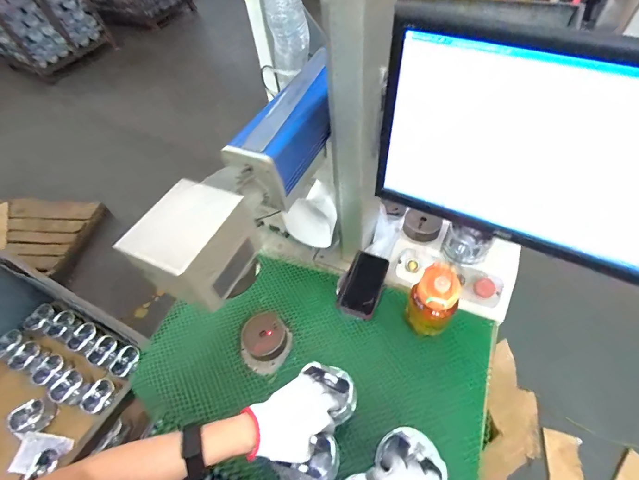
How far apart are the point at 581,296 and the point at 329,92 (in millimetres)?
2130

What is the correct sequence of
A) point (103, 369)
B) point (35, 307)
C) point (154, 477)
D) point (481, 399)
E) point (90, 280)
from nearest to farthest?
point (154, 477), point (481, 399), point (103, 369), point (35, 307), point (90, 280)

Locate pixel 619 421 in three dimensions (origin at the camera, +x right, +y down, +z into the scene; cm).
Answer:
(160.2, 96.9, 169.0)

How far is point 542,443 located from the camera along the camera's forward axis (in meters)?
1.218

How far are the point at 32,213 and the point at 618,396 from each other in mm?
3632

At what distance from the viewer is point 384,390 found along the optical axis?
2.030 feet

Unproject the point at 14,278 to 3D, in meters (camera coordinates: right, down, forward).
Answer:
(-1.035, 0.131, 1.074)

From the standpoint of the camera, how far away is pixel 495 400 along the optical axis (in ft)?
3.185

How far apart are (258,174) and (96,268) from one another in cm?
184.0

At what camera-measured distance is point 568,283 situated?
1877mm

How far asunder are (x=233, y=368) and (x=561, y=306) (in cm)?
206.6

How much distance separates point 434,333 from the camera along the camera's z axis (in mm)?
640

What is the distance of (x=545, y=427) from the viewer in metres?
1.251

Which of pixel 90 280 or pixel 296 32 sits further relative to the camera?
pixel 90 280

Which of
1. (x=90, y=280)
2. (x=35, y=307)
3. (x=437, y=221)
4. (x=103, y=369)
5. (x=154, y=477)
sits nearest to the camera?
(x=154, y=477)

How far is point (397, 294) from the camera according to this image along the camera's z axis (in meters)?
0.720

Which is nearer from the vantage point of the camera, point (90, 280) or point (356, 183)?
point (356, 183)

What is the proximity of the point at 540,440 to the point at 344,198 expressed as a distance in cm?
130.5

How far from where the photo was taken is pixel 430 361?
2.092 ft

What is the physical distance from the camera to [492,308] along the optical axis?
66.6 cm

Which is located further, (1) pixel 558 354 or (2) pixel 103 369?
(1) pixel 558 354

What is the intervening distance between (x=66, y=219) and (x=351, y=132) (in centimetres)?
218.3

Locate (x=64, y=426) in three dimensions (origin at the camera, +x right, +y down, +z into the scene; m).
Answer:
(-0.757, 0.551, 0.938)
